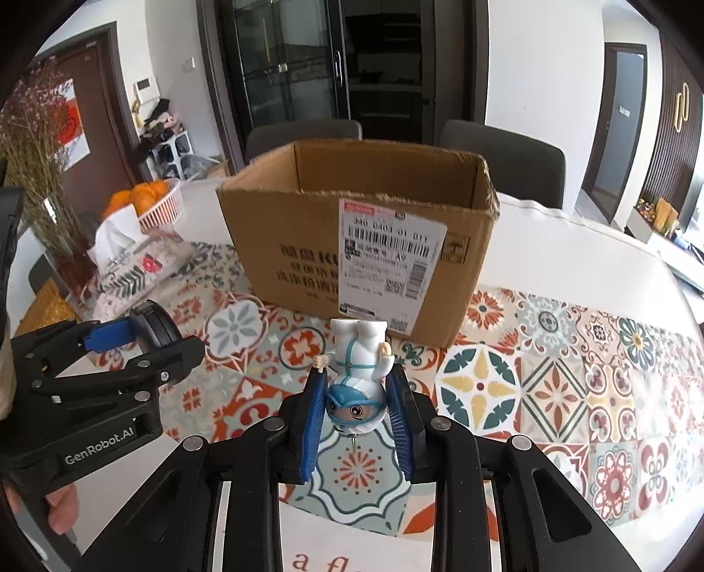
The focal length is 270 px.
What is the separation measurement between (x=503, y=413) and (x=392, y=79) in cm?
349.7

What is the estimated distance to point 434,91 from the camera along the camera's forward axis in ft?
3.65

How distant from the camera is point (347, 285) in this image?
0.790ft

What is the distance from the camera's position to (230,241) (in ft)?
1.40

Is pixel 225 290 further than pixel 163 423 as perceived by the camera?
Yes

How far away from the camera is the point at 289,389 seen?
24.7 centimetres

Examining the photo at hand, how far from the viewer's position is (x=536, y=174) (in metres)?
0.55

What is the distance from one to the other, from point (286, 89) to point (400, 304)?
1.64 m

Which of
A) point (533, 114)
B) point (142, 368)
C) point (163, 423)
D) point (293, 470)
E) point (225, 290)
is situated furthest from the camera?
point (533, 114)

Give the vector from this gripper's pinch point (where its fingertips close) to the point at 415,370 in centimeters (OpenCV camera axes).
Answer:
(5.6, 2.9, 12.4)

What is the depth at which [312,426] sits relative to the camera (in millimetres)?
77

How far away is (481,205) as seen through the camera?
209 mm

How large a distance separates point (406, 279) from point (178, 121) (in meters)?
2.14

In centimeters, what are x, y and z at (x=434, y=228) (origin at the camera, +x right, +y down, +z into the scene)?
(5.1, -4.9, 16.7)

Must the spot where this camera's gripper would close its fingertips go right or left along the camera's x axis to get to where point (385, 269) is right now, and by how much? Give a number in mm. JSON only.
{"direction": "right", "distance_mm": 22}

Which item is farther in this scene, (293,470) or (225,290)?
(225,290)

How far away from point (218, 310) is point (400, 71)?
11.185 feet

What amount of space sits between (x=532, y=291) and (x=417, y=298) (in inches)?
8.06

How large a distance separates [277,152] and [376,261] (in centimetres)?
20.0

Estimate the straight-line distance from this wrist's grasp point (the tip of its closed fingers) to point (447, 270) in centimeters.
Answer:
10.7

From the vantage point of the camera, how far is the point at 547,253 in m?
0.36

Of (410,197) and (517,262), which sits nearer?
(410,197)

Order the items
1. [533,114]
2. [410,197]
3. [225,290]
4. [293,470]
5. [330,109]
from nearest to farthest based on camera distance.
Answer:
[293,470] → [410,197] → [225,290] → [533,114] → [330,109]

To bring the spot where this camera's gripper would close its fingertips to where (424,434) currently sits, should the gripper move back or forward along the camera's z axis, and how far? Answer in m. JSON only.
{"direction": "back", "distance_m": 0.058}

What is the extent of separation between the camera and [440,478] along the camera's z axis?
0.06m

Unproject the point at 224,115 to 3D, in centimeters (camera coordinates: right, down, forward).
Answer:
(-84.8, -121.4, 128.7)

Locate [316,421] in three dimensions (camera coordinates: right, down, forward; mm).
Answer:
(-13, 40, 84)
